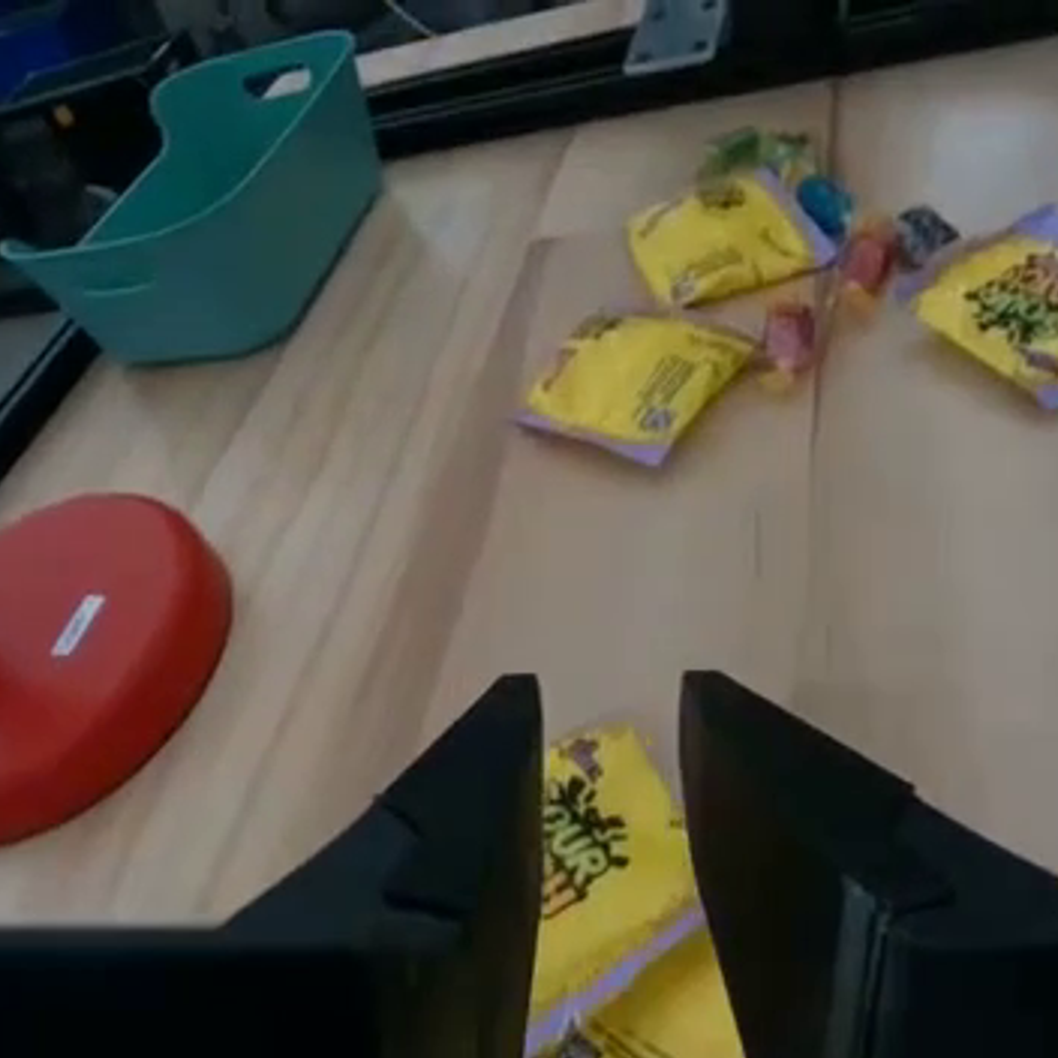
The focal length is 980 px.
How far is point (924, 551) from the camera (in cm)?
29.1
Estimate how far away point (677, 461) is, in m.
0.35
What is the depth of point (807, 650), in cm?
28.0
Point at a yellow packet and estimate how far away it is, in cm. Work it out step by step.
Position in the image: (719, 241)
Endpoints: (638, 264), (802, 212)
Size in the image = sqrt((802 - 638)^2 + (264 - 212)^2) = 172 px
True size ≈ 7.2 cm
Distance from the camera = focal length * true size / size in the image = 980 * 7.2 / 172 = 41.0 cm
